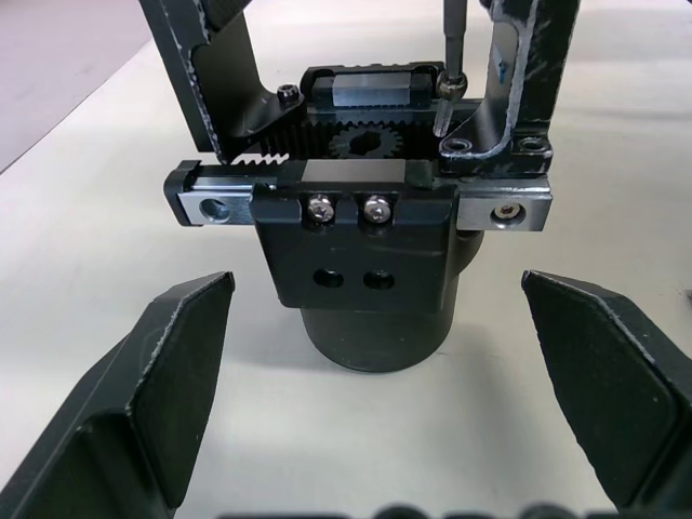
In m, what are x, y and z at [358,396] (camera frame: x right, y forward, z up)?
(0.004, 0.112, -0.037)

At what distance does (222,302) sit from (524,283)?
0.070 m

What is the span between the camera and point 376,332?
4.20 inches

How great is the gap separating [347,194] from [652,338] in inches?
2.12

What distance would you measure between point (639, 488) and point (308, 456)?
0.219 ft

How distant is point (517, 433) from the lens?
0.323 feet

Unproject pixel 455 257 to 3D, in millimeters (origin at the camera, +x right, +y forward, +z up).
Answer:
(23, 89, 0)

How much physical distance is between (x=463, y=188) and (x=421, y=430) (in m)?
0.060

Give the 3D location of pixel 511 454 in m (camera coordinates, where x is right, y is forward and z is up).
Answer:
(0.038, 0.095, -0.045)

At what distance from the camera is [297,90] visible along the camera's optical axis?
0.104m

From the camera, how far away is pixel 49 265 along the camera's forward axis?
6.13 inches

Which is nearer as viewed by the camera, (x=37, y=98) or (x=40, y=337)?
(x=40, y=337)

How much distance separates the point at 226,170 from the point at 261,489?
2.87 inches

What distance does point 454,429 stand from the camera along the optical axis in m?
0.102

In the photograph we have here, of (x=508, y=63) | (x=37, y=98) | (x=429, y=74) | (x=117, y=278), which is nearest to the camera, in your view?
(x=508, y=63)

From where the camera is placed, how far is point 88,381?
62 millimetres

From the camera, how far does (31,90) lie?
25.4cm

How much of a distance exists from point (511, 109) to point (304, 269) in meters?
0.048

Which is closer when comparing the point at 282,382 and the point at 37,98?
the point at 282,382

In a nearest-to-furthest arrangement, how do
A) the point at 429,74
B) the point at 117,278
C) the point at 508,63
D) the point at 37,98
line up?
1. the point at 508,63
2. the point at 429,74
3. the point at 117,278
4. the point at 37,98

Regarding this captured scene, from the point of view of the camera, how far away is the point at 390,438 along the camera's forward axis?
0.337 feet

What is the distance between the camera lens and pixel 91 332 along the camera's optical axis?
0.130m

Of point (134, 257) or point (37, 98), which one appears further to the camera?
point (37, 98)
